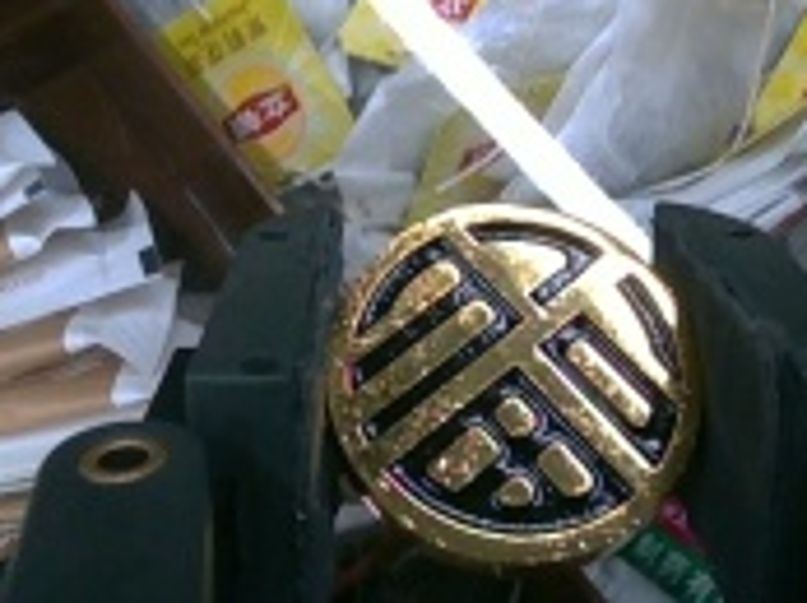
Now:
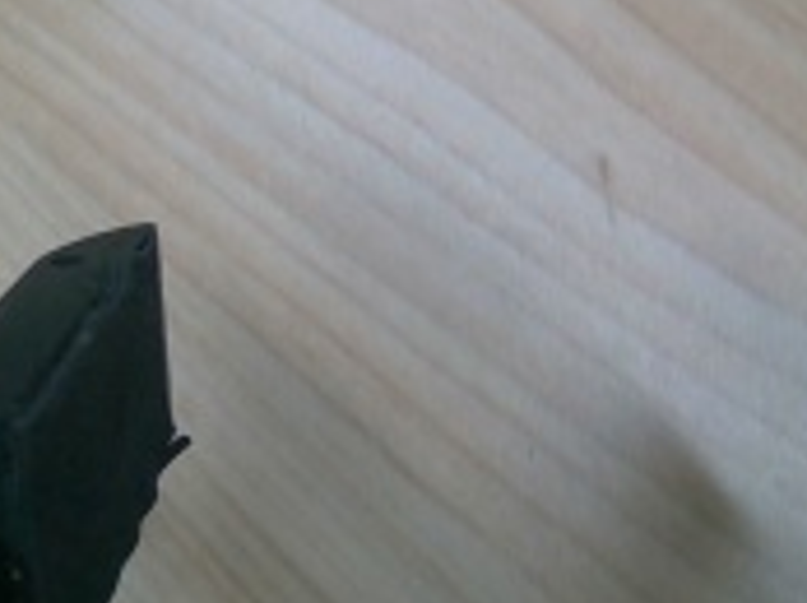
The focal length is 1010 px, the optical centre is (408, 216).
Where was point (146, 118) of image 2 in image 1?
out of view
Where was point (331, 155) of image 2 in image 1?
out of view
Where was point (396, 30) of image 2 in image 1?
out of view
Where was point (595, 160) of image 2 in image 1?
out of view
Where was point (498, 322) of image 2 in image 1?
out of view
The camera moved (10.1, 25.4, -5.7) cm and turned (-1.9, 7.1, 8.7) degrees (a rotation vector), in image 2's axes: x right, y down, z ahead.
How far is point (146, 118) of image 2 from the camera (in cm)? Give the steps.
In image 1: out of view, so can't triangulate
Estimated depth ~ 13.4 cm
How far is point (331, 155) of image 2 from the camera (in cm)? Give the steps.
In image 1: out of view, so can't triangulate
Estimated depth ~ 13.3 cm
